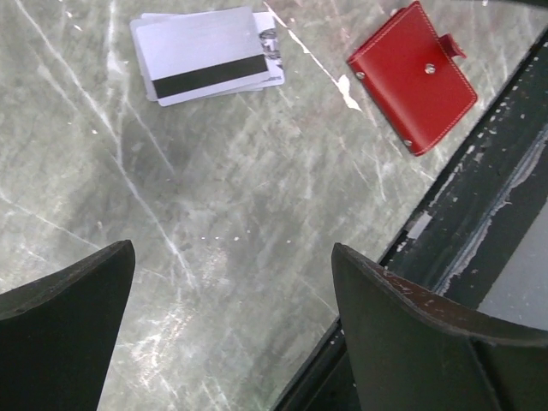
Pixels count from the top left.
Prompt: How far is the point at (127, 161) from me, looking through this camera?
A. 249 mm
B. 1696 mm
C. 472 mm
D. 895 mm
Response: A

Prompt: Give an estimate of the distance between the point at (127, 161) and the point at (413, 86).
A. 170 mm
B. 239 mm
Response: B

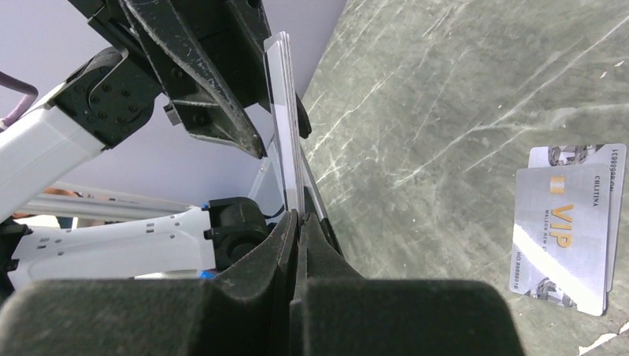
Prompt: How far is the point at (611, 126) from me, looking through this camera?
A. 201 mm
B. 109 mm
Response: A

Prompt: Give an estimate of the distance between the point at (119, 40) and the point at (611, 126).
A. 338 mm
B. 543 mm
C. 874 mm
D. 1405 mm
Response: A

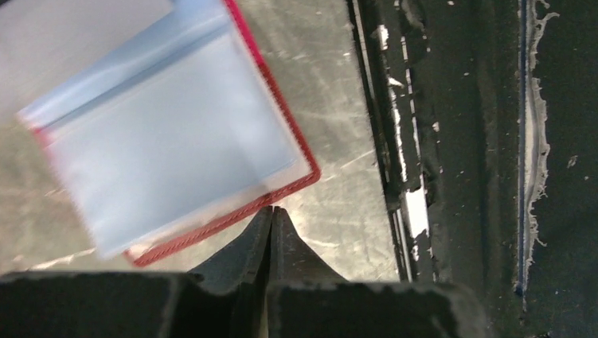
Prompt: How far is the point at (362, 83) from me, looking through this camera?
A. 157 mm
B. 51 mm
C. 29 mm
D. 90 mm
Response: A

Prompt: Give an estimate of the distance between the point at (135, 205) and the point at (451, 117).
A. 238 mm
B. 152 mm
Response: B

